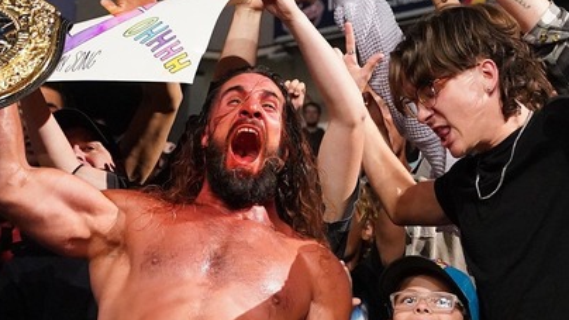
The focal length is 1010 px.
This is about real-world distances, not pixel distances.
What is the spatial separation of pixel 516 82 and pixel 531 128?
17 cm

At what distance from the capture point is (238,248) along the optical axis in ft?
8.46

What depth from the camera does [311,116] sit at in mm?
7912

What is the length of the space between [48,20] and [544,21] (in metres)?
1.42

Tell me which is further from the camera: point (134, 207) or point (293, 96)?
point (293, 96)

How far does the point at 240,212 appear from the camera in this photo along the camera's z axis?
8.93ft

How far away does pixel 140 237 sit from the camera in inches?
101

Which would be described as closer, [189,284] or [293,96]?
[189,284]

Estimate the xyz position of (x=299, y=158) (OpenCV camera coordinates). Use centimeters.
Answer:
(4, 0, 289)

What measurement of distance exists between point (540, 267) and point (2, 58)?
1.36 m

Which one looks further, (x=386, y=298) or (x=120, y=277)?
(x=386, y=298)

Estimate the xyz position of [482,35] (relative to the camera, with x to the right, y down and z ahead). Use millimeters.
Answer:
(528, -332, 2754)

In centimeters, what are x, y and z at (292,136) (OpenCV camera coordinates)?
(2, -7, 291)

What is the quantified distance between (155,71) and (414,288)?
37.3 inches

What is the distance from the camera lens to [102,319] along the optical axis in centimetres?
248

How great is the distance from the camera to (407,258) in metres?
2.92

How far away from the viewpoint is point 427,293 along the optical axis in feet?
9.37

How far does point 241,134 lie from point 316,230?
1.14 feet

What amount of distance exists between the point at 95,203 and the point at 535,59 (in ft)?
4.11

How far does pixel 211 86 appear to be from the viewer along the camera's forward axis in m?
3.04

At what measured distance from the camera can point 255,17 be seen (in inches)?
144
